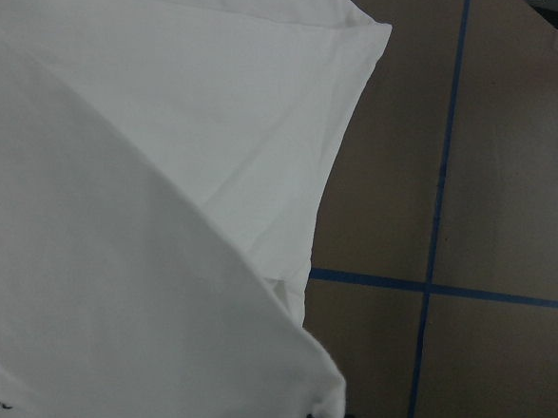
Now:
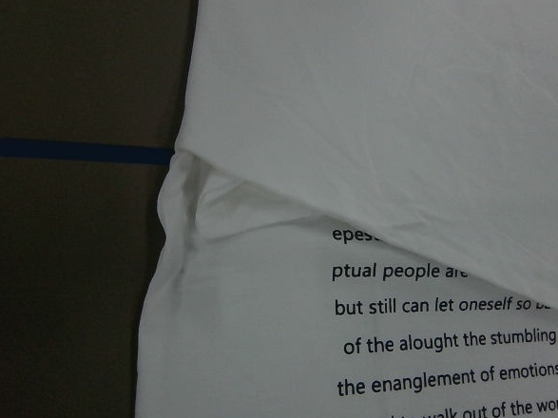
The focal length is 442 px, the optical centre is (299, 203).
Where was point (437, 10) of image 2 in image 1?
[2, 38]
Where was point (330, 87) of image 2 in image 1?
out of view
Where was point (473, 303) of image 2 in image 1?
out of view
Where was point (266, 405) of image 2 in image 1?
out of view
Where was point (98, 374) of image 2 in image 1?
out of view
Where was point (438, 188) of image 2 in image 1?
out of view
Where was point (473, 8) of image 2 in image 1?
[68, 44]
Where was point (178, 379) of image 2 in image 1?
out of view
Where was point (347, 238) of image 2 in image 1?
out of view
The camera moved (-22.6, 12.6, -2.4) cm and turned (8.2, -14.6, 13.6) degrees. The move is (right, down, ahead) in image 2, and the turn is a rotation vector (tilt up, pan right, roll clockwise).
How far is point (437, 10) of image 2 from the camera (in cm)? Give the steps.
Match in image 1: (2, 38)
Lens distortion: small
Without the rotation = (2, 38) rotated by (-8.2, 14.6, -13.6) degrees = (132, 172)
Shift in x = 132 − 437 = -305 px
Pixels from centre = 132 − 299 = -167 px
Depth = (focal length × move right − pixels from centre × move ahead) / shift = (442 × (-22.6) − (-167) × (-2.4)) / (-305) = (-9989.2 − 400.8) / (-305) = -10390 / (-305) = 34.1 cm
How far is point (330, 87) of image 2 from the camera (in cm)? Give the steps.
Match in image 1: out of view, so can't triangulate
Depth by eye ≈ 29.2 cm
